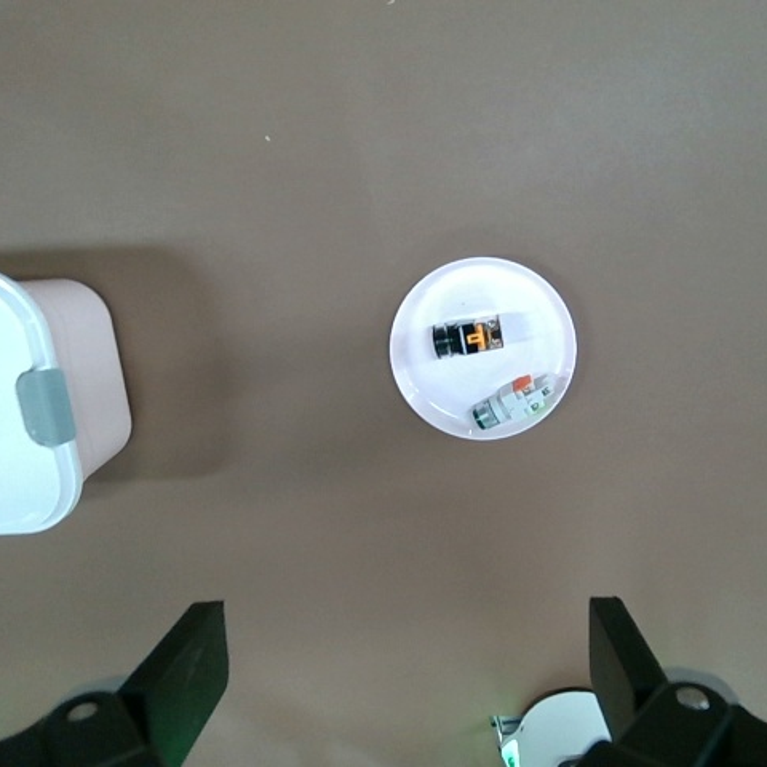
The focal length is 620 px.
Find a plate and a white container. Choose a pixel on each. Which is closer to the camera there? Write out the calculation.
Plate: at (470, 288), depth ≈ 61.1 cm
White container: at (31, 400), depth ≈ 51.1 cm
Depths: 51.1 < 61.1
Answer: white container
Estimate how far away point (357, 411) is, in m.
0.659
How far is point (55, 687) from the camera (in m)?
0.791
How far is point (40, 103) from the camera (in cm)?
59.8
